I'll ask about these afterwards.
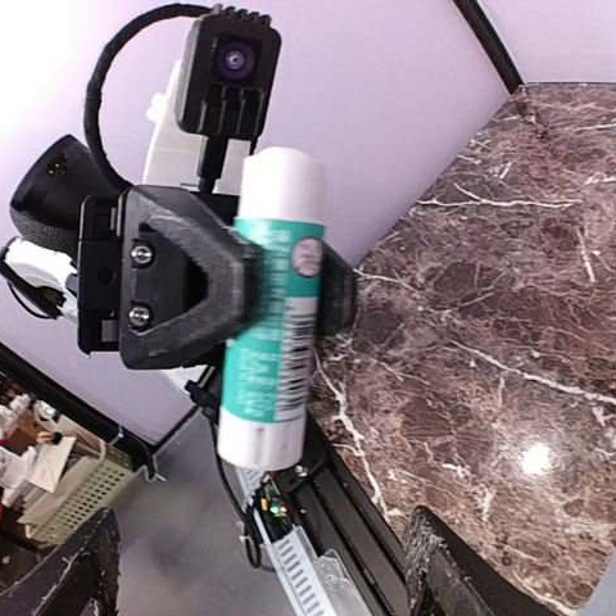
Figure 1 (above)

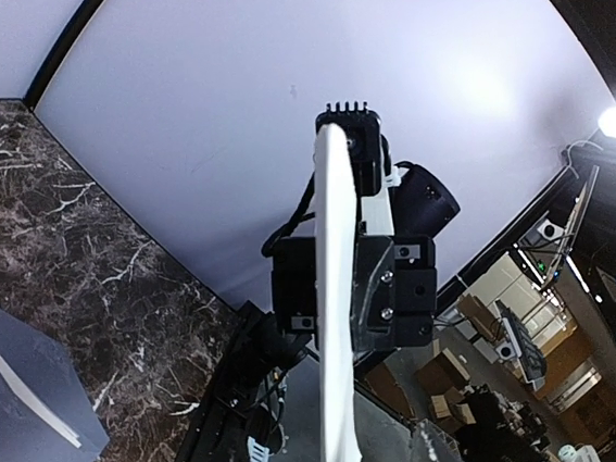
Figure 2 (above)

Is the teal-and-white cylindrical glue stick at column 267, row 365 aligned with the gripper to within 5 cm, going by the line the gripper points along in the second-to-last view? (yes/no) yes
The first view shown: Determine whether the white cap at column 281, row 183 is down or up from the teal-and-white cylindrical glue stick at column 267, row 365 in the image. up
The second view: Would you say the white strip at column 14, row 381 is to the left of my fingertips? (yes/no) yes
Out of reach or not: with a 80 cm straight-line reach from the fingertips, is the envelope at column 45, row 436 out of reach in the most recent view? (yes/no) no
